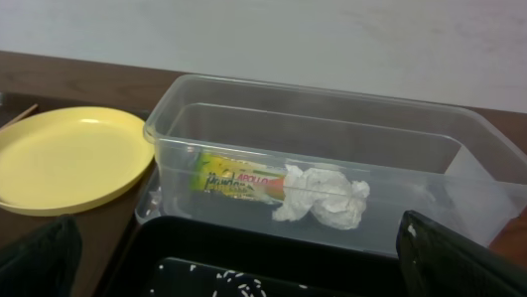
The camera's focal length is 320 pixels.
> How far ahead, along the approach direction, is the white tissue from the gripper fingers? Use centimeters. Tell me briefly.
I'd say 14.2 centimeters.
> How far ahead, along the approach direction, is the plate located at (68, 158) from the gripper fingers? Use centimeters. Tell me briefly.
I'd say 24.5 centimeters.
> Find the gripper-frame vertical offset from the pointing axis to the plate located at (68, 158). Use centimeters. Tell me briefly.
Shift 11.8 centimeters down.
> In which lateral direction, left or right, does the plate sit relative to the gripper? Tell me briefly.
I'd say left.
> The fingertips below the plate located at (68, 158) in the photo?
Yes.
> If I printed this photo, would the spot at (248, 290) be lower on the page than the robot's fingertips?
Yes.
